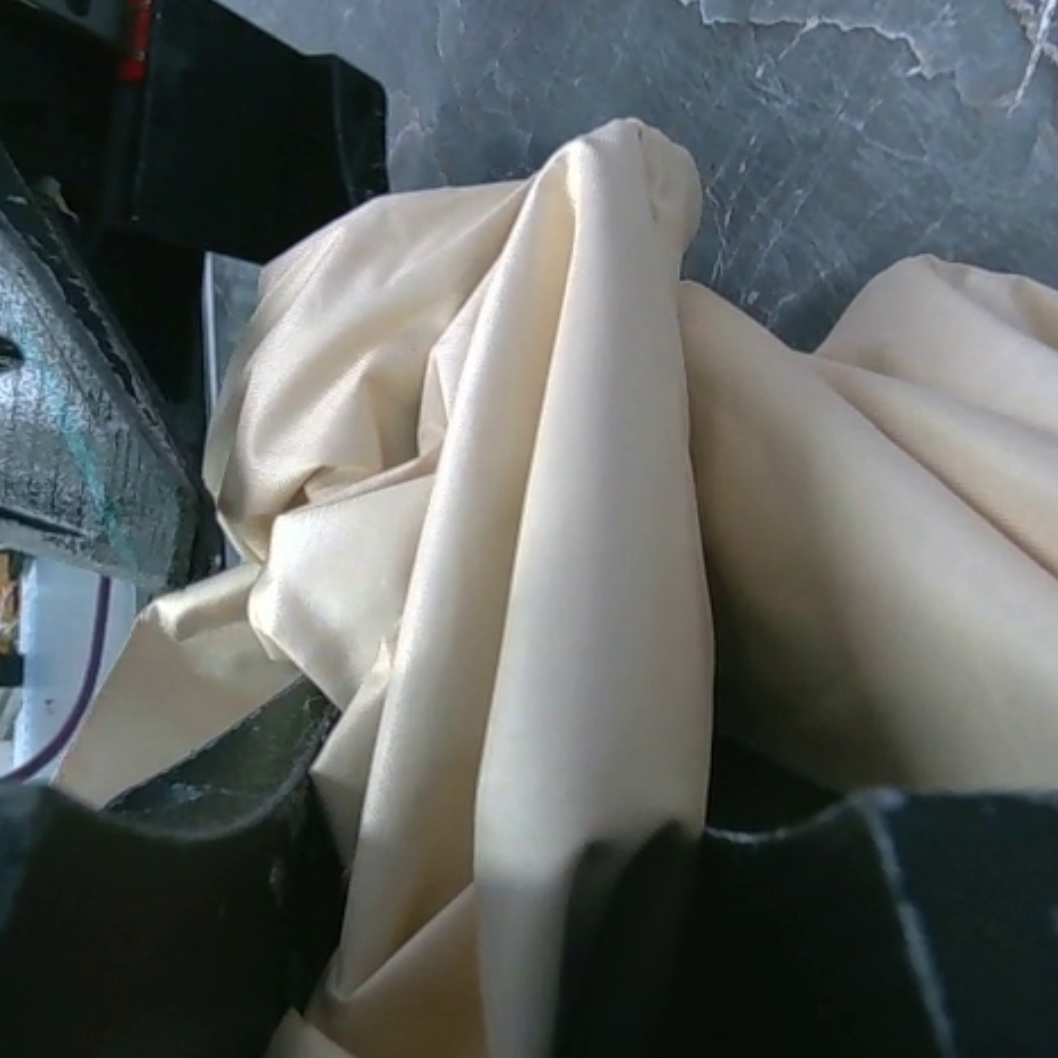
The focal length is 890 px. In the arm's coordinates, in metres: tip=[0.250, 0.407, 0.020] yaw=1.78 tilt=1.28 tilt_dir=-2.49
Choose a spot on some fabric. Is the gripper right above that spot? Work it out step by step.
Fabric: at (490, 445)
Going straight down, the gripper lands at: (582, 624)
Error right in the picture ≈ 0.060 m, ignoring height (the point only appears left of the landing spot because of the viewpoint)
Error up in the picture ≈ 0.012 m
Picture right, in the arm's axes = (cos(yaw), sin(yaw)) = (cos(1.78), sin(1.78)) = (-0.208, 0.978)
Picture up, in the arm's axes = (-sin(yaw), cos(yaw)) = (-0.978, -0.208)
Move = error right × picture right + error up × picture up = 0.060 × (-0.208, 0.978) + 0.012 × (-0.978, -0.208) = (-0.024, 0.056) m
Target = tip + move = (0.250, 0.407) + (-0.024, 0.056) = (0.226, 0.463) m
Length of the move = √((-0.024)² + 0.056²) = 0.061 m
Lined up (within 0.02 m)? 0.061 ≥ 0.02, so no
